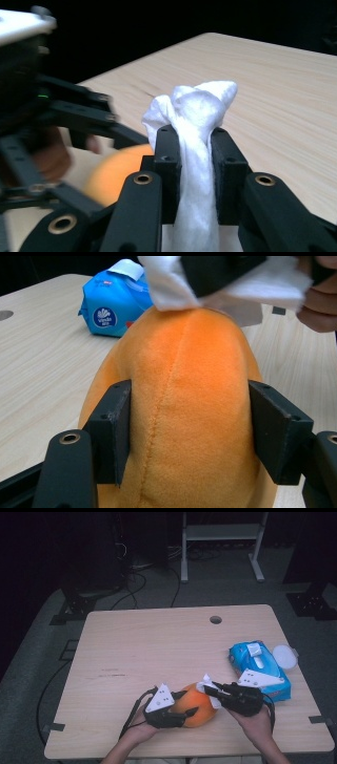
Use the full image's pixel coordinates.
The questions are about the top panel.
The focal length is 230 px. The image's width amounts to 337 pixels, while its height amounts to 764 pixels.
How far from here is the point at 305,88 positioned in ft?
1.229

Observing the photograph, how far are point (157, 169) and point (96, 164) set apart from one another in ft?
0.809

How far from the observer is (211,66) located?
495 mm

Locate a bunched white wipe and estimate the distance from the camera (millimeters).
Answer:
(192, 110), 101 millimeters

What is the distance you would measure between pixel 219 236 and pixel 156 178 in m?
0.032

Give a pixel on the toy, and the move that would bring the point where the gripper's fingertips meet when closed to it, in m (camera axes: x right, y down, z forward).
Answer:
(113, 179), offset (-0.041, 0.026, 0.026)

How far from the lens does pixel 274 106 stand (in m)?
0.349

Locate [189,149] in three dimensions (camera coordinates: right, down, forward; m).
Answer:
(0.008, 0.009, 0.089)

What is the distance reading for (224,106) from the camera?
4.18 inches

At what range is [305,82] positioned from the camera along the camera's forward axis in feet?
1.280

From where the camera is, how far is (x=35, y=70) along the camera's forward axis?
16.4 cm

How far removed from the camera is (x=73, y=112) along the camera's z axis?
0.551 feet

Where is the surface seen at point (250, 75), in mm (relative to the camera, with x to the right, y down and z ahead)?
(156, -98, 438)

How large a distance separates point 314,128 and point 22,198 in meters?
0.324

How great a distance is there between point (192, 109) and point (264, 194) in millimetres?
51

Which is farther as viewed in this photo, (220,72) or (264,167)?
(220,72)

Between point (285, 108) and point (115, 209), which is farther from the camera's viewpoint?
point (285, 108)

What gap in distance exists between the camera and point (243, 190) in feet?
0.231

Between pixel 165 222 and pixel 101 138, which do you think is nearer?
pixel 165 222
